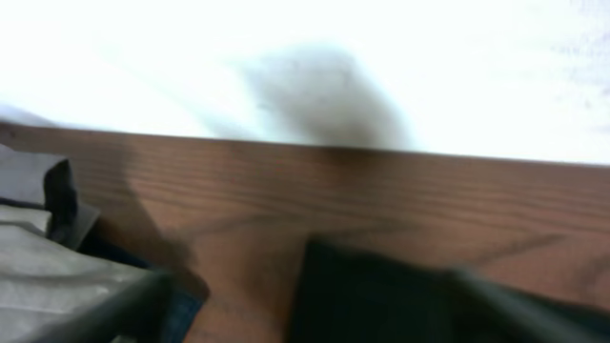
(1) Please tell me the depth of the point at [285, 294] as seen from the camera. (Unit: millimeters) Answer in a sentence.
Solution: The range from the camera to the point at [285, 294] is 208 millimeters.
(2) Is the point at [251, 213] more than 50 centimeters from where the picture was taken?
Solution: Nope.
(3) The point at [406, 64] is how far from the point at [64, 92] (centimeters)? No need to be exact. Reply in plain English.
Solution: Straight-line distance, the point at [64, 92] to the point at [406, 64]: 25 centimeters.
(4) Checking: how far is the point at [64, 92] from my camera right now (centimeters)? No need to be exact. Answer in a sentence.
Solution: Measured from the camera, the point at [64, 92] is 24 centimeters away.
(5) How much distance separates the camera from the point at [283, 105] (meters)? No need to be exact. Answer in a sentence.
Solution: The estimated depth of the point at [283, 105] from the camera is 0.23 meters.
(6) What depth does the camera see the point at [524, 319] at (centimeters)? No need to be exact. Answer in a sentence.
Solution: The point at [524, 319] has a depth from the camera of 6 centimeters.
